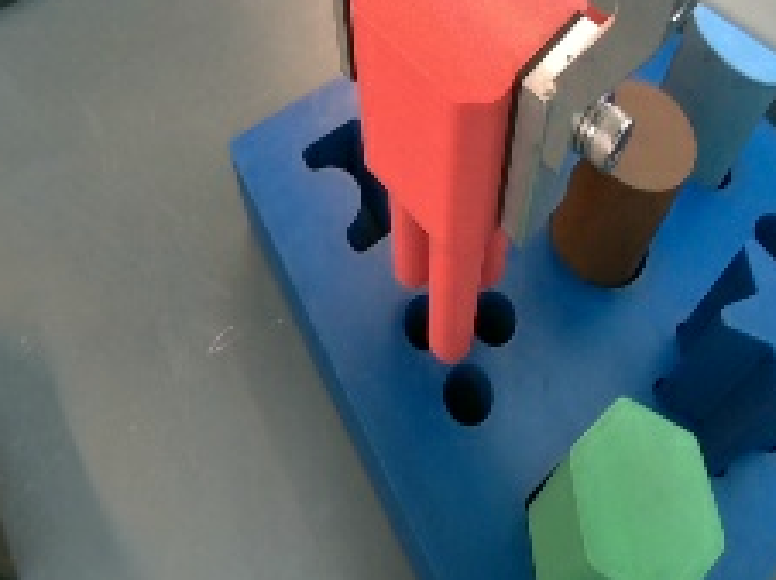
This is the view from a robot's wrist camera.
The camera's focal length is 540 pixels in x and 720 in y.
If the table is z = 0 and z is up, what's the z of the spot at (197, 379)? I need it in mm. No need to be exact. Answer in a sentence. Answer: It's 0 mm up.
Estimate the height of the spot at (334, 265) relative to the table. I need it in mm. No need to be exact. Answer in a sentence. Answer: Its height is 50 mm.
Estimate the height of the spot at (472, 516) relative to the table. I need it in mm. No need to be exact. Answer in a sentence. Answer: Its height is 50 mm.
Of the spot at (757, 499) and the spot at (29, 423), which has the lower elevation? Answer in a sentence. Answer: It's the spot at (29, 423).
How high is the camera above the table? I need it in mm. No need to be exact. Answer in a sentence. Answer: The camera is at 240 mm.
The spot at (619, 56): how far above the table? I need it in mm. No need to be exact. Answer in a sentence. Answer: It's 173 mm up.
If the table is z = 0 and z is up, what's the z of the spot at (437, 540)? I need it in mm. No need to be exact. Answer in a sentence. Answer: Its height is 50 mm.
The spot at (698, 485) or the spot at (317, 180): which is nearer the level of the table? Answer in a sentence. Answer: The spot at (317, 180) is lower.
